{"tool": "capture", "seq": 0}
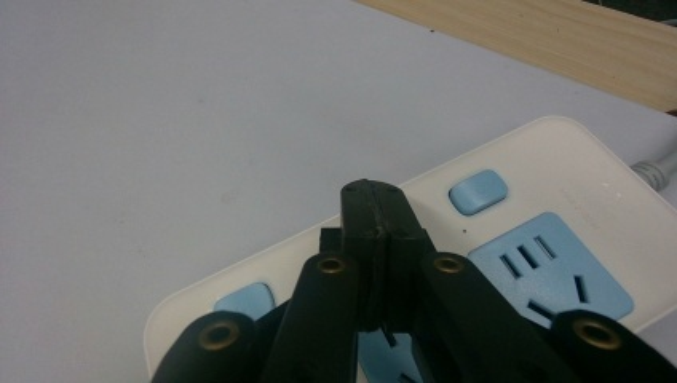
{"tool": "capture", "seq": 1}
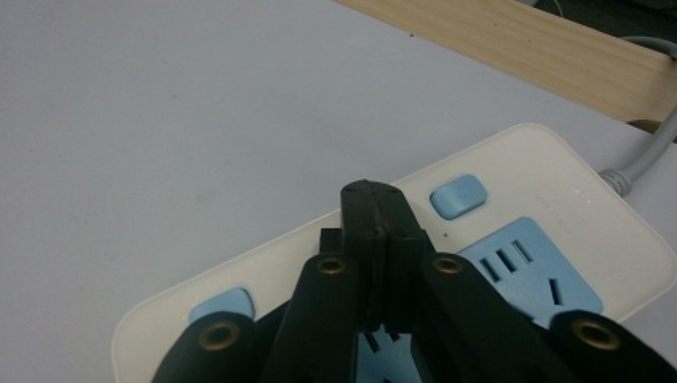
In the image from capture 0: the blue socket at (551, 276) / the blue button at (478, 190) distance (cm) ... 3
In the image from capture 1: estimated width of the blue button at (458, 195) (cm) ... 1
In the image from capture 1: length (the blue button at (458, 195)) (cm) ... 2
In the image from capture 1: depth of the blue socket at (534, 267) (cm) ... 11
